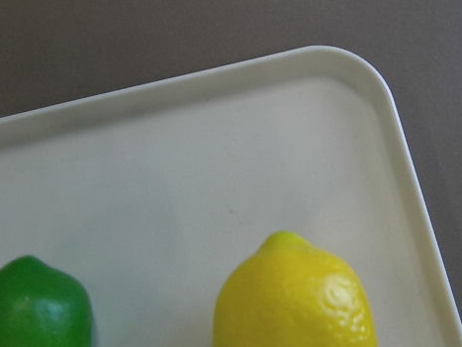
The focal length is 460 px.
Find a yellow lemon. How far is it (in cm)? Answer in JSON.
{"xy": [295, 331], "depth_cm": 14.8}
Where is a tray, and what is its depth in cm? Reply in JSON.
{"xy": [143, 188], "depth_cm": 21.6}
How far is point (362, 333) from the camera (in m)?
0.15
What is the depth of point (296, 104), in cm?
22.3
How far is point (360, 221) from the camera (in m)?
0.21
